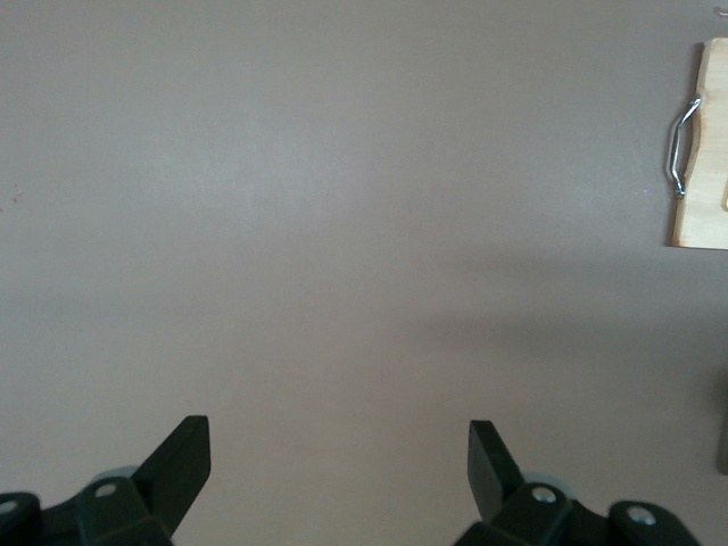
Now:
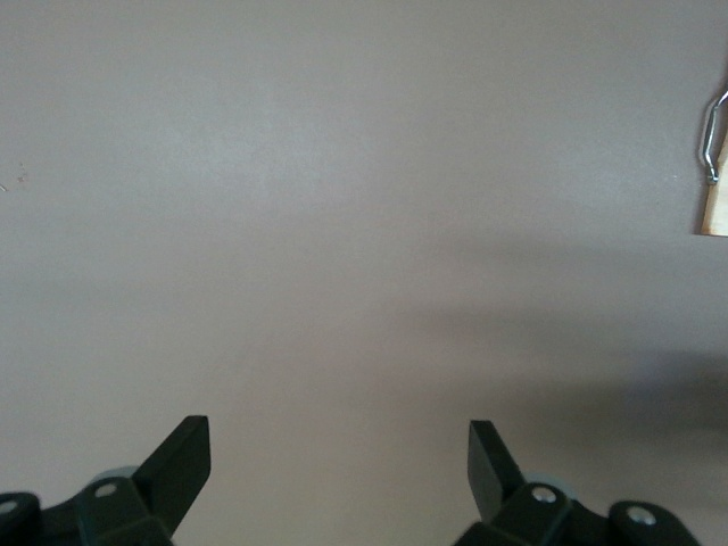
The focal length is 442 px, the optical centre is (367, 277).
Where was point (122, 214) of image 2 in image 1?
[112, 232]
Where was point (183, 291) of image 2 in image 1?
[172, 307]
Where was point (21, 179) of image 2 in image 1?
[15, 199]
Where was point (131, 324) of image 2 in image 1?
[121, 340]
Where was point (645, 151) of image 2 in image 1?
[615, 167]
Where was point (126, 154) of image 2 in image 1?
[117, 175]
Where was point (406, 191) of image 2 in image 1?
[387, 208]
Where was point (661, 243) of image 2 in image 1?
[634, 255]
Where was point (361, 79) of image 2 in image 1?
[341, 101]
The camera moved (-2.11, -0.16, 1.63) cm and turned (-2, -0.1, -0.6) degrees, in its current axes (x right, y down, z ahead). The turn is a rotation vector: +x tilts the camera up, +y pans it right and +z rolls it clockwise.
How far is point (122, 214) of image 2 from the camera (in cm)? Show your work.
Same point in image 1: (112, 232)
Lens distortion: small
Without the rotation = (112, 232) rotated by (2, 0.1, 0.6) degrees = (113, 214)
Disparity in x = 113 - 122 = -9 px, too small to triangulate
Depth ≈ 56.6 cm
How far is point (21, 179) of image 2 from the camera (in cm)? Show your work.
Same point in image 1: (15, 199)
Lens distortion: small
Without the rotation = (15, 199) rotated by (2, 0.1, 0.6) degrees = (15, 179)
Disparity in x = 15 - 21 = -6 px, too small to triangulate
Depth ≈ 56.6 cm
